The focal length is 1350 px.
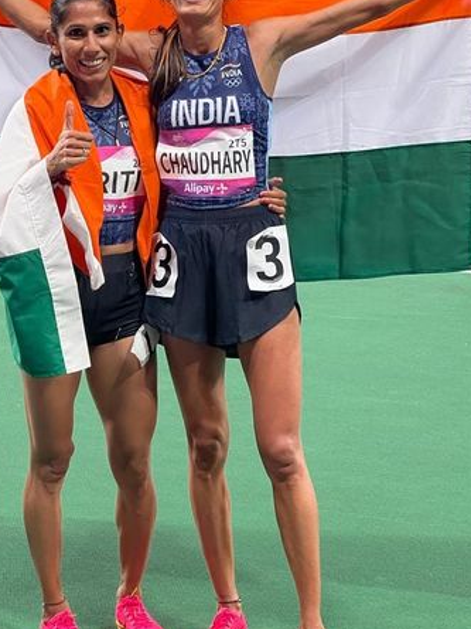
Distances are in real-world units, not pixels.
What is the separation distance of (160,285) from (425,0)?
4.87 ft

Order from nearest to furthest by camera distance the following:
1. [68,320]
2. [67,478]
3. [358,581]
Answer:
1. [68,320]
2. [358,581]
3. [67,478]

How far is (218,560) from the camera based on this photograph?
13.9ft

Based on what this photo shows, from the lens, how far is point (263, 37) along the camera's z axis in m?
3.99

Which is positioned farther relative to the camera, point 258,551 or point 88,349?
point 258,551

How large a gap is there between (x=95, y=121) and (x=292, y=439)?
1.09 meters

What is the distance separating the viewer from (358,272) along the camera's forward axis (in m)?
4.83

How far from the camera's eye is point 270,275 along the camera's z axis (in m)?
3.92

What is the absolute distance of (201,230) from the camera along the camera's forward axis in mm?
3910

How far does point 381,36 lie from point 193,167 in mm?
1147

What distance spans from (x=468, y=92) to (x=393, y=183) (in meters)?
0.41

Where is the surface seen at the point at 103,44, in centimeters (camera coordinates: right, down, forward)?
(-37, -76, 380)

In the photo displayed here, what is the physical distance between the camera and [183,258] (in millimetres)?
3913

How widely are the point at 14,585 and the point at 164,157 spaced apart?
5.42 feet

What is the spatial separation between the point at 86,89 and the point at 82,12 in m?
0.23

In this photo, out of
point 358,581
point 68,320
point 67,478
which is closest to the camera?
point 68,320

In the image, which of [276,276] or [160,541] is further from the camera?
[160,541]

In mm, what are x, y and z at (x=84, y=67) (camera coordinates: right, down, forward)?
(-432, -704, 3819)

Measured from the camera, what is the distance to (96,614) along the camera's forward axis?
4450 mm

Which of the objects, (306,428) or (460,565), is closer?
(460,565)

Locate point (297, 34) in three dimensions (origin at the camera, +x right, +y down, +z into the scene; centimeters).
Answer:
(19, -84, 406)

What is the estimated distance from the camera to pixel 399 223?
4819 millimetres

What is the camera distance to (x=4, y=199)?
3.84 m
